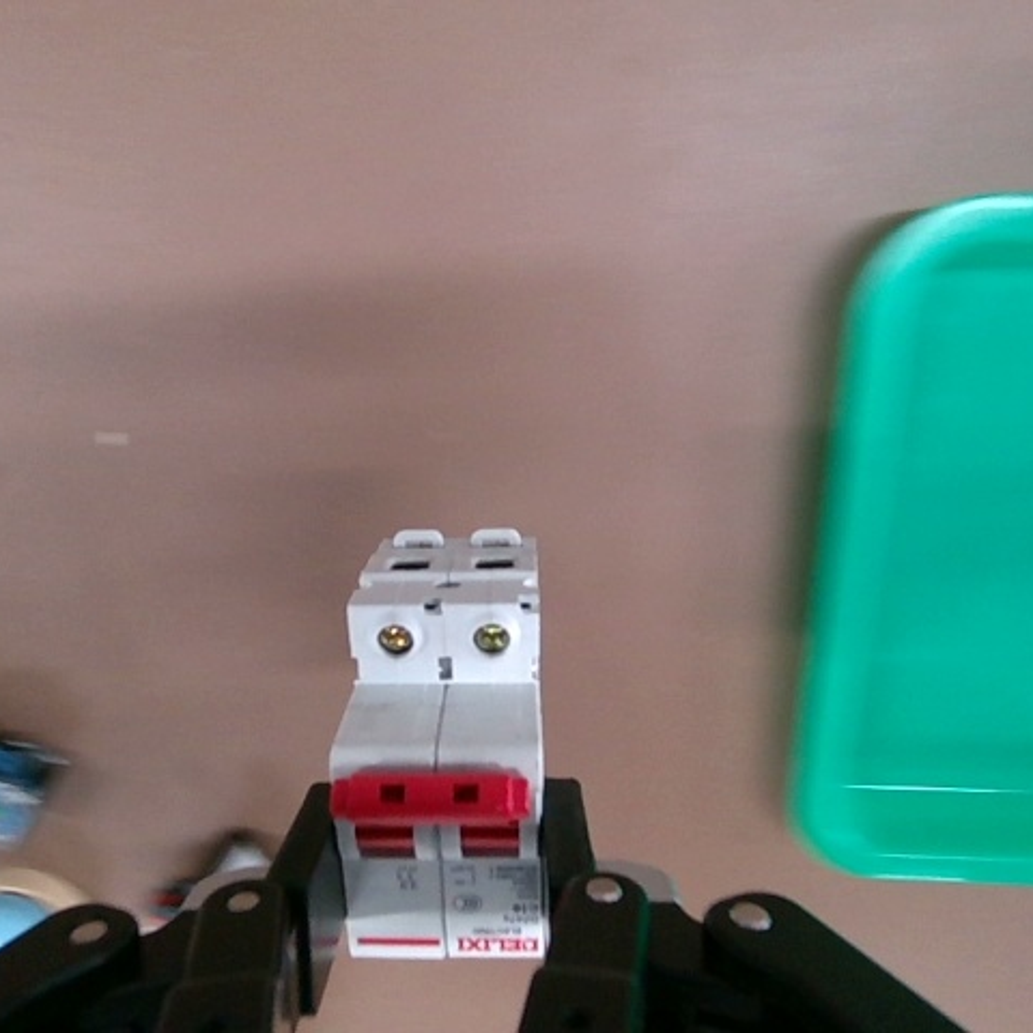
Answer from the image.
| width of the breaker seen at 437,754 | 0.035 metres |
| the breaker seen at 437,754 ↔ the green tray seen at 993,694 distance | 0.296 metres |
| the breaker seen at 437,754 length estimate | 0.086 metres |
